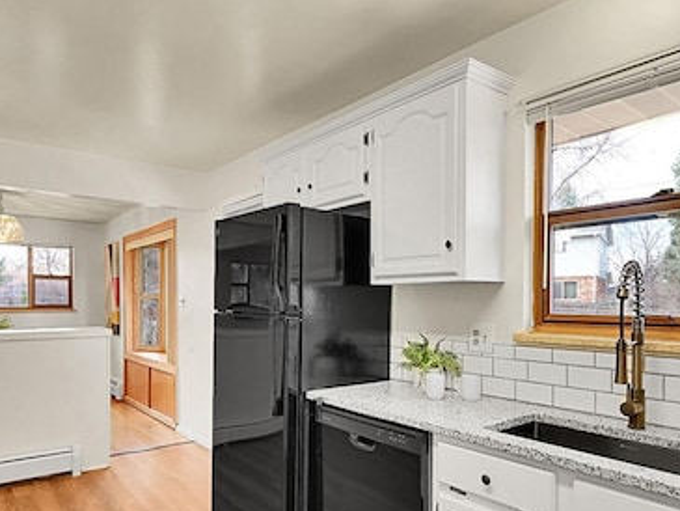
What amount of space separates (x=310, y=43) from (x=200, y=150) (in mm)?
1756

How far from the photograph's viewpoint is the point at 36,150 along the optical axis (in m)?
3.58

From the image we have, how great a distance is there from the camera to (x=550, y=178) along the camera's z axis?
2330 mm

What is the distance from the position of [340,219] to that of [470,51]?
951 mm

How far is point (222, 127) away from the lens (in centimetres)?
350

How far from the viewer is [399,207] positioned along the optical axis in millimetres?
2361

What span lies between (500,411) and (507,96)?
1.31 meters

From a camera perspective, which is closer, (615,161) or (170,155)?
(615,161)

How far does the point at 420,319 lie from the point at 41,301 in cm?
558

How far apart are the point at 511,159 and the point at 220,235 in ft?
4.73

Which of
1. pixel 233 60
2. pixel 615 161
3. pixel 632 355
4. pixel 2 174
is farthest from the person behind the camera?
pixel 2 174

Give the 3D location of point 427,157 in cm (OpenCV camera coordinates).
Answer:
(34, -39, 227)

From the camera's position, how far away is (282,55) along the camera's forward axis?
2.57m

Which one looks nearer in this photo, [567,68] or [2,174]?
[567,68]

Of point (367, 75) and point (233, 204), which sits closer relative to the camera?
point (367, 75)

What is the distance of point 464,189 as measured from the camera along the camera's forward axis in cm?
215

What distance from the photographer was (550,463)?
1.48m

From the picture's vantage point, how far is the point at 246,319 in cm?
252

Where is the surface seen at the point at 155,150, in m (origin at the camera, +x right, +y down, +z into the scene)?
(-1.43, -0.79, 3.90)

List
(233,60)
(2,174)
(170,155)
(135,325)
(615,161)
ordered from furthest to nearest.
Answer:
(135,325) > (170,155) > (2,174) > (233,60) > (615,161)

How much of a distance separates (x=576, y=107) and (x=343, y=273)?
116 centimetres

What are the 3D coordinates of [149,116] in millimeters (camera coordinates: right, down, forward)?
(-1217, -865, 3232)

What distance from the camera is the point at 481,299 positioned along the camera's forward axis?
2409 millimetres
